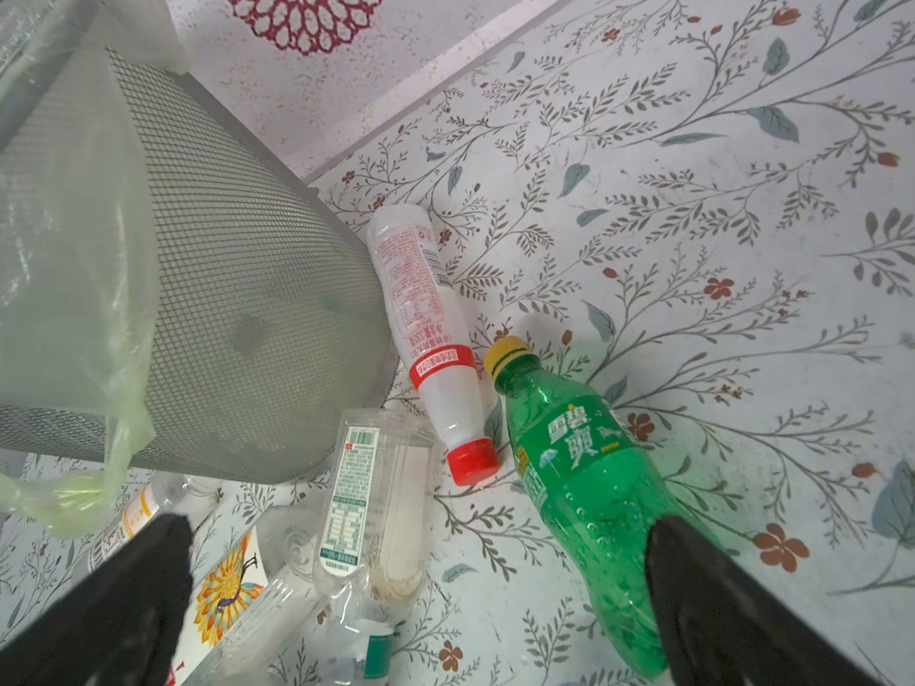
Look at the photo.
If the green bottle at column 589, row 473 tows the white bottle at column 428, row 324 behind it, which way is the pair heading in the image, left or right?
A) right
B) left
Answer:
A) right
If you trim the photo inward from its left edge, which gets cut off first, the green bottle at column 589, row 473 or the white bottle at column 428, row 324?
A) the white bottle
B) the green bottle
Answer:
A) the white bottle
